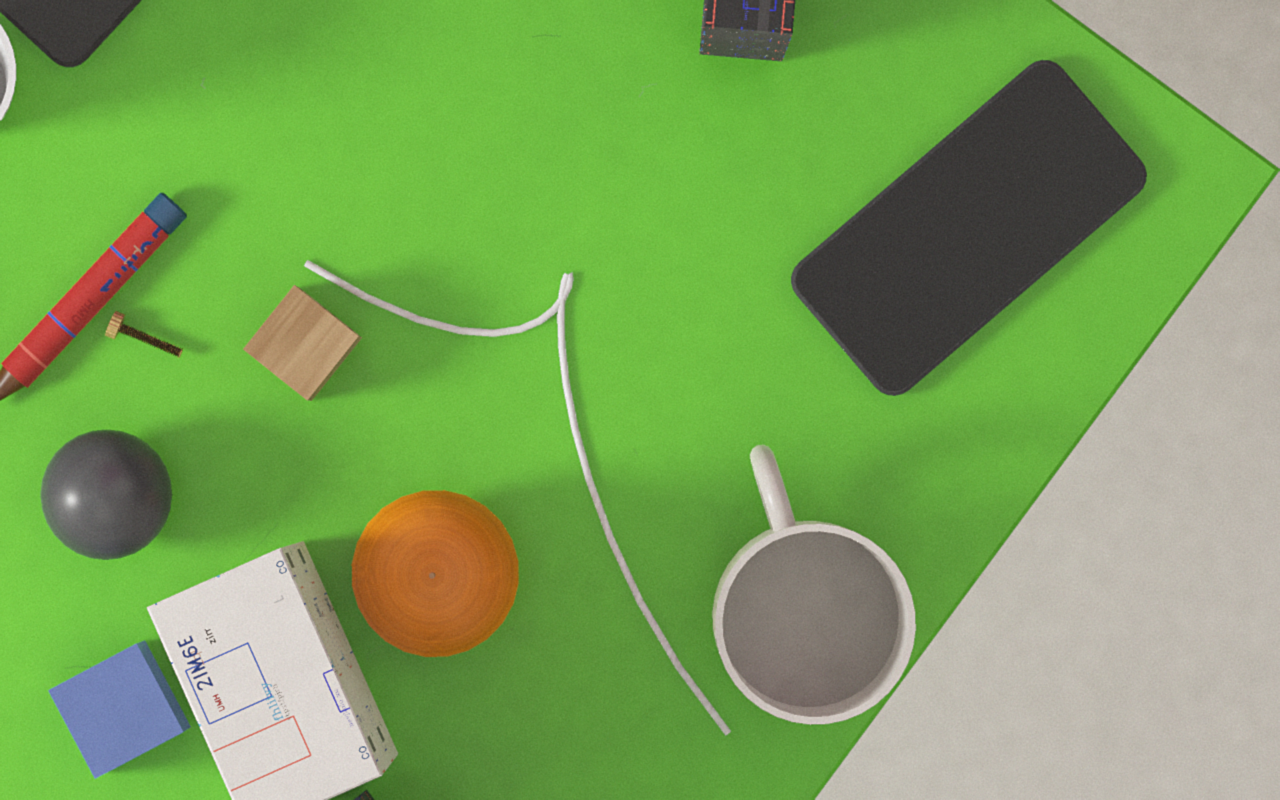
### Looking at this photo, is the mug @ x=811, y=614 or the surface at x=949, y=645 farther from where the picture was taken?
The surface at x=949, y=645.

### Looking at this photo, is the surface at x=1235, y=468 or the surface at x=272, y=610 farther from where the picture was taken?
The surface at x=1235, y=468.

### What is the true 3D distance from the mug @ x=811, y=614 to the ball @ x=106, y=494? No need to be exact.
About 0.3 m.

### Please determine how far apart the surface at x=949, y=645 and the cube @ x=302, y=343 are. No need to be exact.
About 0.9 m.

